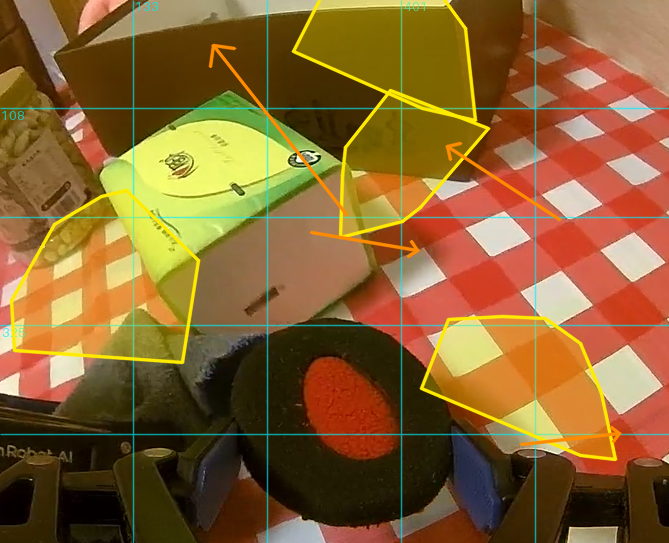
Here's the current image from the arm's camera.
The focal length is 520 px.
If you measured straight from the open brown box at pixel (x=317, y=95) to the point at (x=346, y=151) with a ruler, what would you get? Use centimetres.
4.7
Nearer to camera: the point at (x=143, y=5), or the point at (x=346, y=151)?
point at (x=346, y=151)
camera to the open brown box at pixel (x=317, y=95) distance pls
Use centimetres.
31.9
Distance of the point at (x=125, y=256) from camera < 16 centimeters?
no
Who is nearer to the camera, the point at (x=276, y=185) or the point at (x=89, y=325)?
point at (x=276, y=185)
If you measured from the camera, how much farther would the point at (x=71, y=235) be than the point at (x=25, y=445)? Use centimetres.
23.8
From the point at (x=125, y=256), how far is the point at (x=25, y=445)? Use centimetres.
23.0
